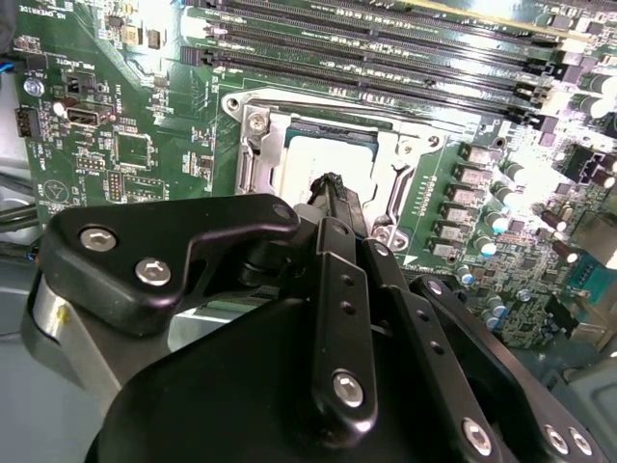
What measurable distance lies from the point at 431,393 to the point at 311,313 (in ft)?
0.094

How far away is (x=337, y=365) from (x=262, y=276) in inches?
1.95

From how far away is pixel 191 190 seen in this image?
7.61 inches

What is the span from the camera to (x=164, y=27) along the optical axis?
0.158 metres

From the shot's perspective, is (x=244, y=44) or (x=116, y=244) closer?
(x=116, y=244)

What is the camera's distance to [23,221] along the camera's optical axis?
21.1cm

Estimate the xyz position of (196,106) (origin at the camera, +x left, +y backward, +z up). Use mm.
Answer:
(51, -174, 56)

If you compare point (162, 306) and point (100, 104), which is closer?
point (162, 306)

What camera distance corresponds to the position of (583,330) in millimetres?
203

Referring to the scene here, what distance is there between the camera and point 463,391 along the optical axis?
0.076 meters

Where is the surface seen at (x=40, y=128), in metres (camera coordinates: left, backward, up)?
(0.126, -0.179, 0.047)

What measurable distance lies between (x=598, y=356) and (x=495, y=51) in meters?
0.170

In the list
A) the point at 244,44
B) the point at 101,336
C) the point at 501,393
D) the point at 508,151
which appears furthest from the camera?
the point at 508,151

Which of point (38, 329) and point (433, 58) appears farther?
point (433, 58)

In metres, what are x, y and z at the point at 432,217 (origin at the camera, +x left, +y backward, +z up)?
(-0.066, -0.200, 0.006)

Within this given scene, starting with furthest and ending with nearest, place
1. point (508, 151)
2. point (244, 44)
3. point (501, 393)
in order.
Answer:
point (508, 151) → point (244, 44) → point (501, 393)

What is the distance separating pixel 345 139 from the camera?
0.576ft

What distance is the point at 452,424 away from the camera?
0.066 metres

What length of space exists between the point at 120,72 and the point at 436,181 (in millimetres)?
155

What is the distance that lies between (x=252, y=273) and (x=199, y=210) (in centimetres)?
2.5

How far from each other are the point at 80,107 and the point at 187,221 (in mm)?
112

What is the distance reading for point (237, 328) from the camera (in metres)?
0.077

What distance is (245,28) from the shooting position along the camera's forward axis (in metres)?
0.156
